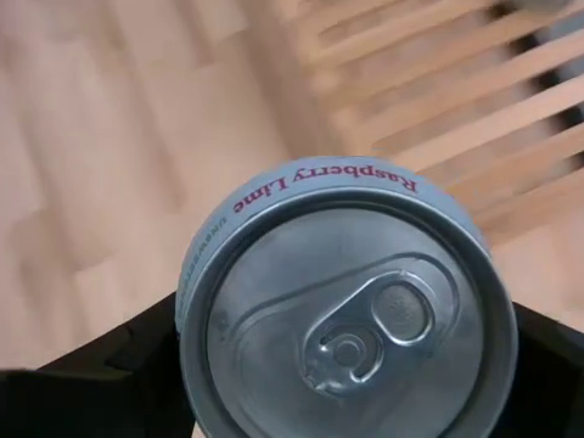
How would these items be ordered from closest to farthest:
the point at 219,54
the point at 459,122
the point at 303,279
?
the point at 303,279 < the point at 459,122 < the point at 219,54

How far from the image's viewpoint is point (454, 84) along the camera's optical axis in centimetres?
24.2

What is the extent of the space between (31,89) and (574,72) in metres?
0.511

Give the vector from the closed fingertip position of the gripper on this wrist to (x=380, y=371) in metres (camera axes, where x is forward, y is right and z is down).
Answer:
(-0.040, 0.004, 0.007)

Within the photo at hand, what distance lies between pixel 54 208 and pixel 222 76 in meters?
0.226

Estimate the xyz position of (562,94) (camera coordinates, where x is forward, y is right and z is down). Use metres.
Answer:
(0.237, 0.165, -0.076)

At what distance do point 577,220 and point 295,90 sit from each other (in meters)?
0.315

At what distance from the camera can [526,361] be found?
69 millimetres

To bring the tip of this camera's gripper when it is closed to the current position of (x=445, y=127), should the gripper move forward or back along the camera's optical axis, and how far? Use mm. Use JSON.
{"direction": "forward", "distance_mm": 132}

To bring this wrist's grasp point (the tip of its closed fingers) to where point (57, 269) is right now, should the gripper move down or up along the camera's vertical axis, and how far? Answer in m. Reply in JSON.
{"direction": "down", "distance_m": 0.032}

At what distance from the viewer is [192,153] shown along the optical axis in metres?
0.417

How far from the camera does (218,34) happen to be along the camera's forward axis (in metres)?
0.444

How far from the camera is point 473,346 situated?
70mm

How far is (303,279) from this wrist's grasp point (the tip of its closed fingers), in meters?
0.042

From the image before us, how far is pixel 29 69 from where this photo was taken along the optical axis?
1.463 feet

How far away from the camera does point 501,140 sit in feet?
0.797

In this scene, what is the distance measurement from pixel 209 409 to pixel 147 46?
0.463m

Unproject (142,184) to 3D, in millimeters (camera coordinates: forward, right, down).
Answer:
(412, -155, -36)

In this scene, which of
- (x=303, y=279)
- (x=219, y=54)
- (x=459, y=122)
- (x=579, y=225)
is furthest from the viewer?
(x=219, y=54)

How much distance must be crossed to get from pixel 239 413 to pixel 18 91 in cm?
50.6

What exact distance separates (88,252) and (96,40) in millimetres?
242

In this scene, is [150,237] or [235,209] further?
[150,237]

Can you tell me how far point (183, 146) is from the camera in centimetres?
41.9

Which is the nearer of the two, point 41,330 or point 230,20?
point 41,330

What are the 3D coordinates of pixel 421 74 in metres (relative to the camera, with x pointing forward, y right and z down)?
(0.243, 0.080, -0.089)

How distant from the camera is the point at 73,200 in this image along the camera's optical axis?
412 millimetres

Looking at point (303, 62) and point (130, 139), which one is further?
point (130, 139)
